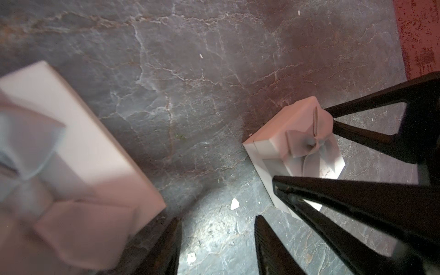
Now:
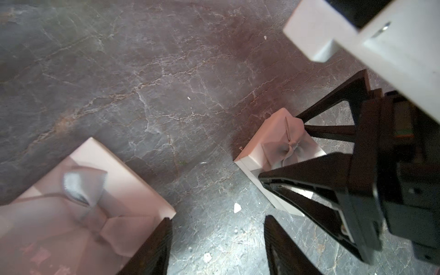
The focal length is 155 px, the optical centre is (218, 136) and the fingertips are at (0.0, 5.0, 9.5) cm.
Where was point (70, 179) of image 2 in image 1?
out of view
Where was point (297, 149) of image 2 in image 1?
[321, 147]
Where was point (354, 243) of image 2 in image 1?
out of view
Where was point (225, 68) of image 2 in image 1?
[250, 33]
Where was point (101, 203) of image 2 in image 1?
[45, 174]
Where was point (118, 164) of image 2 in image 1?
[88, 118]
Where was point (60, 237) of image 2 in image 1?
out of view
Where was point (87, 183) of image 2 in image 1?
[22, 137]
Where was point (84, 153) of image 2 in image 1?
[26, 85]
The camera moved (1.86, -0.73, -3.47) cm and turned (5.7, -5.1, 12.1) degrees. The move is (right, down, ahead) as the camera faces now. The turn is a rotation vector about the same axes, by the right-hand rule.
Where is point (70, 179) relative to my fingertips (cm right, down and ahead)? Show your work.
In image 1: out of view, so can't triangulate
Depth ≈ 8.7 cm
Right of the camera ≈ -8.3 cm
Down from the camera ≈ 2.2 cm
Offset = (right, down, depth) - fingertips = (-8.3, 2.2, 8.7) - (0.0, 5.0, 9.5) = (-8.3, -2.8, -0.8) cm
Is that point where the fingertips would close? no
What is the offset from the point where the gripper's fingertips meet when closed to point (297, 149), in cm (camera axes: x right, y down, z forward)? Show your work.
In image 1: (321, 147)
Lens distortion: small
With the camera's turn undone = (321, 147) rotated by (-5.7, 5.1, -12.1) degrees = (344, 139)
Disparity in x = 344 - 297 = 47 px
Pixels from centre = 344 - 218 = 126 px
Depth = (focal length · move right - pixels from centre · move ahead) / disparity = (155 · 1.86 - 126 · (-3.47)) / 47 = (288.3 - (-437.22)) / 47 = 725.52 / 47 = 15.4 cm
Right of the camera = (x - centre x) · depth / focal length = (297 - 218) · 15.4 / 155 = 7.8 cm
Down from the camera = (y - centre y) · depth / focal length = (149 - 136) · 15.4 / 155 = 1.3 cm
Offset = (right, down, depth) - fingertips = (7.8, 1.3, 15.4) - (0.0, 5.0, 9.5) = (7.8, -3.7, 5.9) cm
Is that point where the fingertips would close? no
